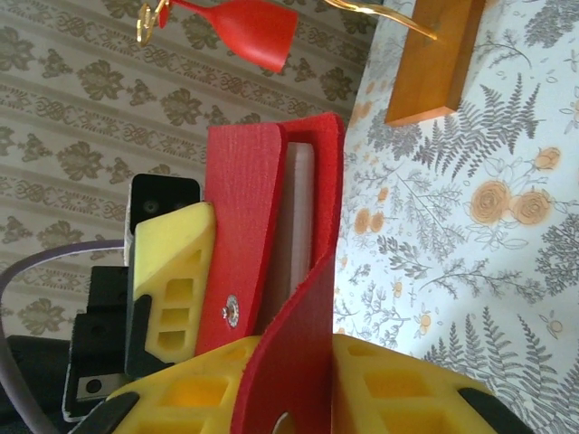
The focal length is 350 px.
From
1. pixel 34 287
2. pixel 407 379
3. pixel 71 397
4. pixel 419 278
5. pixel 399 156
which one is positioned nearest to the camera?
pixel 407 379

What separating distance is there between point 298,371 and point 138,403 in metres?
0.03

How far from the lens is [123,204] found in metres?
0.63

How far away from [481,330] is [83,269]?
2.008 feet

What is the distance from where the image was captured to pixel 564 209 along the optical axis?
0.825 feet

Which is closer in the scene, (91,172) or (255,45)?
(255,45)

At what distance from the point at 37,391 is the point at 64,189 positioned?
19.59 inches

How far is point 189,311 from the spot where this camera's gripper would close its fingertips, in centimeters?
5.8

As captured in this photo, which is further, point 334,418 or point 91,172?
point 91,172

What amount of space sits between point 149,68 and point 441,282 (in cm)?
57.6

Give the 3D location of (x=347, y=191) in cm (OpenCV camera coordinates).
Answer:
(9.2, -4.2, 58.5)

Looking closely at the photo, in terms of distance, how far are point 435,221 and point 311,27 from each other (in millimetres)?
501

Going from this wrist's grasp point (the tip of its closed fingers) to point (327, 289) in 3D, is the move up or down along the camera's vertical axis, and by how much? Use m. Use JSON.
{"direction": "up", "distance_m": 0.020}

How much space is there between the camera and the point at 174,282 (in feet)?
0.42

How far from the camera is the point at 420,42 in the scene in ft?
1.49

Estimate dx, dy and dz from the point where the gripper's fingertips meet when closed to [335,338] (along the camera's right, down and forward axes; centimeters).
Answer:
(0.9, -0.6, -0.9)

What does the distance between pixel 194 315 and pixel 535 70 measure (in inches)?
13.40

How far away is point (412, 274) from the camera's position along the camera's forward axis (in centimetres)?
38.8

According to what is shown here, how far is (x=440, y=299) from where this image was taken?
1.119ft

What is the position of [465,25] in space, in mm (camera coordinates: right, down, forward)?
(188, -207, 378)

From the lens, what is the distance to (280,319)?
63mm

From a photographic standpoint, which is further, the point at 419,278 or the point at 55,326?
the point at 55,326

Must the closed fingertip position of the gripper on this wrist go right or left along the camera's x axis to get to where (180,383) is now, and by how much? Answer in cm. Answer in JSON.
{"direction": "left", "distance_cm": 2.3}

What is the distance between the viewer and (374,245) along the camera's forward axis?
47.2 cm

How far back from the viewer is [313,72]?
2.291ft

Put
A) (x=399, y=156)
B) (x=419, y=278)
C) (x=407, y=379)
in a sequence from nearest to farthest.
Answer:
(x=407, y=379) < (x=419, y=278) < (x=399, y=156)

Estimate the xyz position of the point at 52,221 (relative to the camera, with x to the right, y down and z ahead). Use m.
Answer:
(-0.412, 0.009, 0.599)
